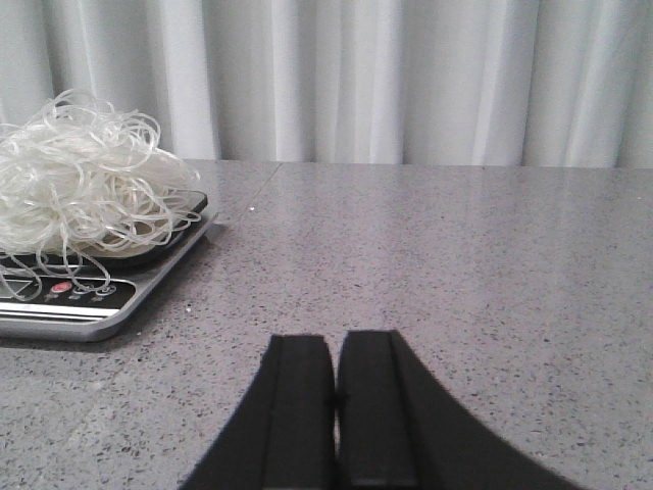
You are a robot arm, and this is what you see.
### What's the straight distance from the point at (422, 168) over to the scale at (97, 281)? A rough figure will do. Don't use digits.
forty-eight centimetres

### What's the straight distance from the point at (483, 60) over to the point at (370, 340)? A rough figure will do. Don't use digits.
sixty-five centimetres

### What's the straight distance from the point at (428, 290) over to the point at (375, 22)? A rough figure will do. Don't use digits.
forty-three centimetres

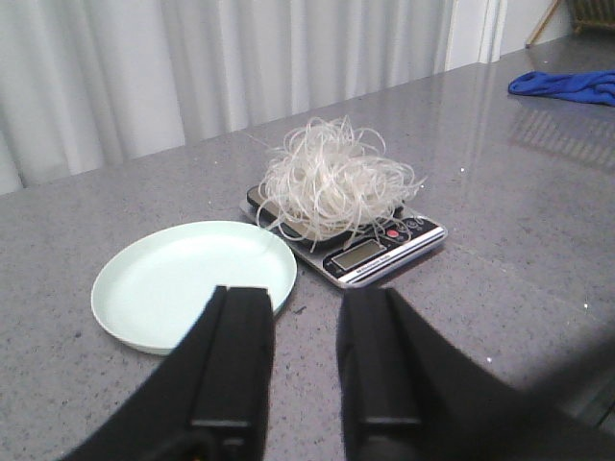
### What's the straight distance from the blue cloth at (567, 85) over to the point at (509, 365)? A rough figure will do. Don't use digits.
seventy-five centimetres

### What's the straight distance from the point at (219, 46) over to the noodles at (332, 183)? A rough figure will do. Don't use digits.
forty-three centimetres

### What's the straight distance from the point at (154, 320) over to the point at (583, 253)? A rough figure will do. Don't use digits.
forty-three centimetres

